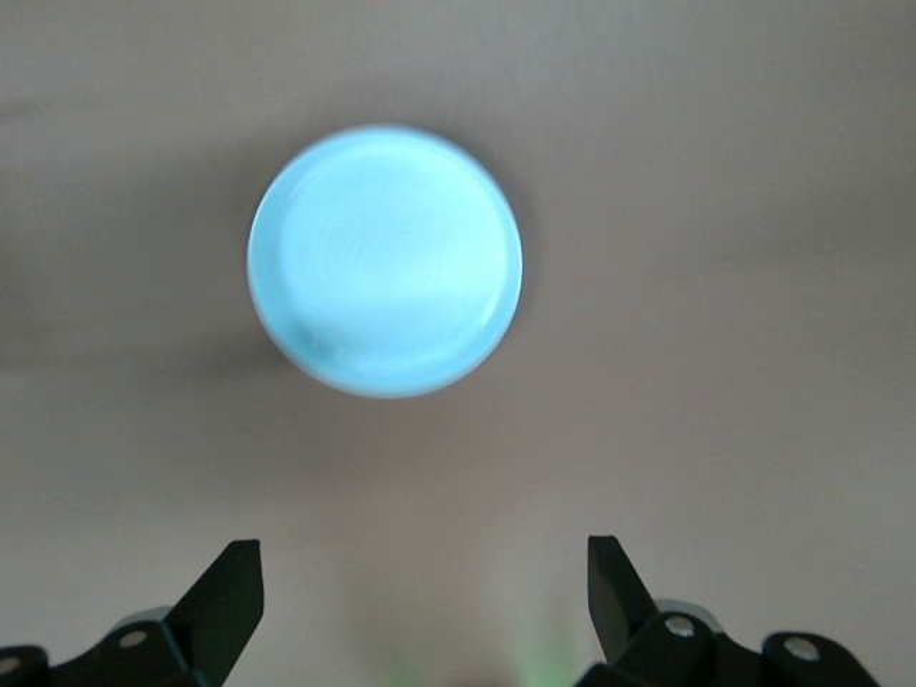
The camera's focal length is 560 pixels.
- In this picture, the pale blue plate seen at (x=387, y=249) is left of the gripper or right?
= left
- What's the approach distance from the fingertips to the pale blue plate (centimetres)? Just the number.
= 23.0
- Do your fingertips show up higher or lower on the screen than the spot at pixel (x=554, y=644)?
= higher
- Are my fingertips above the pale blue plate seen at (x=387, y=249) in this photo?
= no
